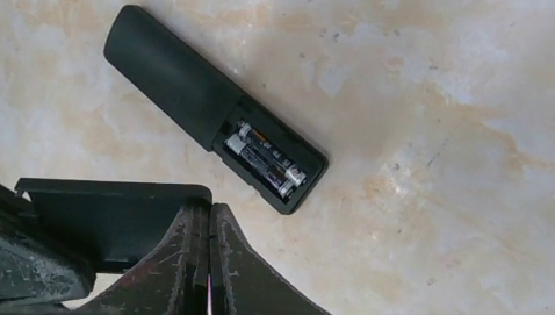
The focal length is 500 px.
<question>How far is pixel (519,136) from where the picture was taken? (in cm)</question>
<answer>Pixel (519,136) is at a depth of 21.5 centimeters.</answer>
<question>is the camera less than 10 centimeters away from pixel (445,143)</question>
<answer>no</answer>
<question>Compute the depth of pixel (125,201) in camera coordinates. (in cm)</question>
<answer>Pixel (125,201) sits 14.2 centimeters from the camera.</answer>
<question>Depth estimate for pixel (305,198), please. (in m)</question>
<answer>In this image, the depth of pixel (305,198) is roughly 0.261 meters.</answer>
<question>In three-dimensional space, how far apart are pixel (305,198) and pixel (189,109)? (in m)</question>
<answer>Between pixel (305,198) and pixel (189,109), the distance is 0.078 meters.</answer>
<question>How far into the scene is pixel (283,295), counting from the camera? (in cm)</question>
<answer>In camera coordinates, pixel (283,295) has a depth of 8.2 centimeters.</answer>
